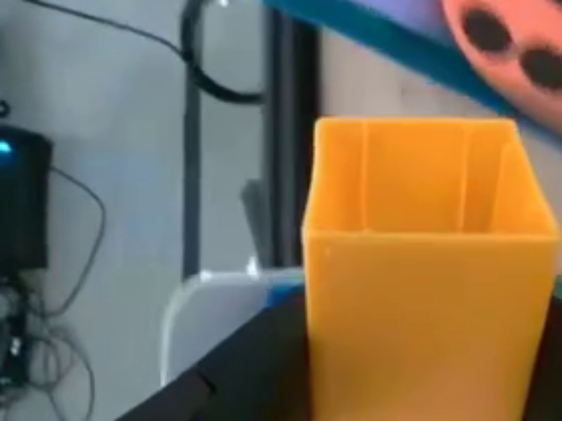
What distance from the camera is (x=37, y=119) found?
236.4 cm

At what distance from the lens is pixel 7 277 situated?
2289 millimetres

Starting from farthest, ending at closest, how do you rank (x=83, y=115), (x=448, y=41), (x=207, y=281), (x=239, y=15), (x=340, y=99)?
(x=83, y=115) > (x=239, y=15) > (x=340, y=99) > (x=207, y=281) > (x=448, y=41)

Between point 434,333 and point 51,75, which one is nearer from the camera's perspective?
point 434,333

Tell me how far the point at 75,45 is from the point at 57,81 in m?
0.15

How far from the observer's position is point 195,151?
5.607ft

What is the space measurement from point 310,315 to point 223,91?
1.45 m

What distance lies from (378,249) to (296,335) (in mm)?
16

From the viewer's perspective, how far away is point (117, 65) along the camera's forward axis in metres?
2.02

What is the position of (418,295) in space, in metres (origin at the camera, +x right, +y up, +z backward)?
(0.018, -0.011, -0.085)

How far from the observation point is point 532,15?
0.475 ft

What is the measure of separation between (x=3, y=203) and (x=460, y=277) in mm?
2285

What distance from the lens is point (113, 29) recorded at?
205.5 centimetres

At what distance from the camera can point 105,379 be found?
191.0cm

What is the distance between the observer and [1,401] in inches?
91.66

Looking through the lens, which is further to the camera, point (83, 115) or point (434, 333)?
point (83, 115)

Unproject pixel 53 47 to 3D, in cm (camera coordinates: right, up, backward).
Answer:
(-78.7, 57.2, -232.8)

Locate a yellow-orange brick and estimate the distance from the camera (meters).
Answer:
(428, 297), 0.085 meters
